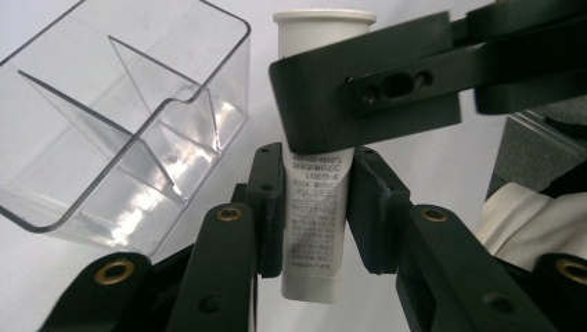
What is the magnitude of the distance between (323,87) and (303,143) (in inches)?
0.66

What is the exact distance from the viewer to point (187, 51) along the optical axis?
18.8 centimetres

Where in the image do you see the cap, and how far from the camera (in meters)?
(323, 26), 0.078 meters

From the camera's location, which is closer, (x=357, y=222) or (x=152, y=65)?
(x=357, y=222)

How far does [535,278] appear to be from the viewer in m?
0.064

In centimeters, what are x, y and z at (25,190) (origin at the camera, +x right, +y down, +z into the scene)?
(-17.1, 1.6, 19.0)

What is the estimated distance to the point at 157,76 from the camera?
16.0 centimetres

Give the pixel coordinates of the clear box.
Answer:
(130,118)

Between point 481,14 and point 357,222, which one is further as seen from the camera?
point 357,222

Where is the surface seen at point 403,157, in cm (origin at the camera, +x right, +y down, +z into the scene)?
(9.1, -0.7, 24.5)

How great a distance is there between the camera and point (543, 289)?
0.061 metres

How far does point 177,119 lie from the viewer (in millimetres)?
129

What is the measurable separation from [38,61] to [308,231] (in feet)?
0.426

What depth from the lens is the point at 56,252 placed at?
18.0cm

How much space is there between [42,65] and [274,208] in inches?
4.80

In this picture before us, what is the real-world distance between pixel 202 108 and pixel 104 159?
0.350 feet

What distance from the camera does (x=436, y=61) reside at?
7.2 centimetres

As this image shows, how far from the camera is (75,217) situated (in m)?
0.099

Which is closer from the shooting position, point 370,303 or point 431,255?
point 431,255
